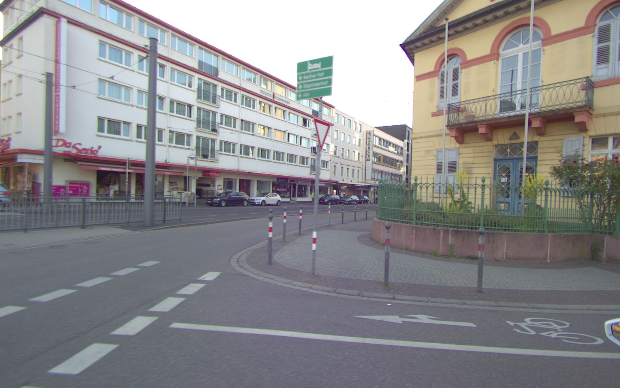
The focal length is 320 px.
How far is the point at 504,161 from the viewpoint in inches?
577

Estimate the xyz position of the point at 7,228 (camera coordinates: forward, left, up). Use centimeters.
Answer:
(887, 851, -86)

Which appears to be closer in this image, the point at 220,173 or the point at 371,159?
the point at 220,173

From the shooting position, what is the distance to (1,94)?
2726 cm

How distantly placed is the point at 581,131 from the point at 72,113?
98.4ft

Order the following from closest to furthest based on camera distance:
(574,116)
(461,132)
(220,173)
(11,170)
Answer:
1. (574,116)
2. (461,132)
3. (11,170)
4. (220,173)

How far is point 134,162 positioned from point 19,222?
59.2 feet

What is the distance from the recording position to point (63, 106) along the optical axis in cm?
2234

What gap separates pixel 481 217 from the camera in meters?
7.80

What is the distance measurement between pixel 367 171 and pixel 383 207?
5816 centimetres

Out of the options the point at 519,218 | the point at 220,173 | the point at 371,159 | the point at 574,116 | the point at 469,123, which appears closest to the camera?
the point at 519,218

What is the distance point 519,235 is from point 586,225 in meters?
2.58

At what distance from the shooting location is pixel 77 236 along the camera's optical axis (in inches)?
321

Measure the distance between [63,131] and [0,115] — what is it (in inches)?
383

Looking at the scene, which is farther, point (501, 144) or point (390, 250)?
point (501, 144)

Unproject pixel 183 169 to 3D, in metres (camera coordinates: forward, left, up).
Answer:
(31.28, 12.72, 2.56)

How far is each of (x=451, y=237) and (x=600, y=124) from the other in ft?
25.9

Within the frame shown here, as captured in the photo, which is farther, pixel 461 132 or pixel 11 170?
pixel 11 170

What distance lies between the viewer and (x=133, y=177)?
27337 mm

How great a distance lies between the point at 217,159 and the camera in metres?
34.7

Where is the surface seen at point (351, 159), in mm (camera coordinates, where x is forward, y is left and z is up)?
(62406, -7708, 6957)

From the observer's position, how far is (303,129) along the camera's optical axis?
4825cm

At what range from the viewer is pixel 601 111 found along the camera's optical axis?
10689 mm
